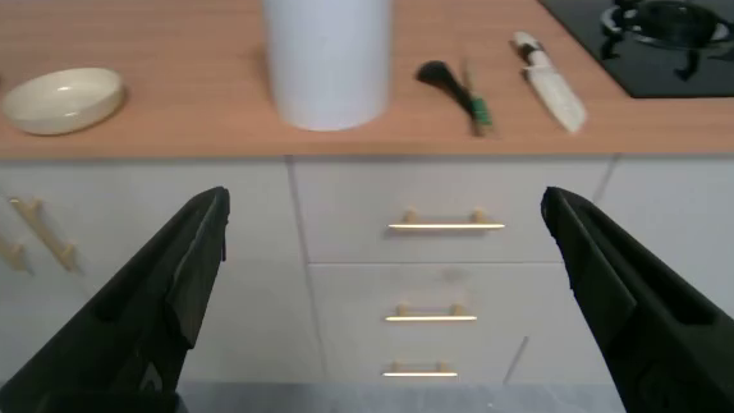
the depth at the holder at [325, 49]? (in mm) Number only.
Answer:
397
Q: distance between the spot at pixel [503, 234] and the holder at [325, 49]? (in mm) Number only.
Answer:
333
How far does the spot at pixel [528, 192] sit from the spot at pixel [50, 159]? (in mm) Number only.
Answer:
562
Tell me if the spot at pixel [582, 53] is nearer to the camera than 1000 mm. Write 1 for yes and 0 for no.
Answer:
1
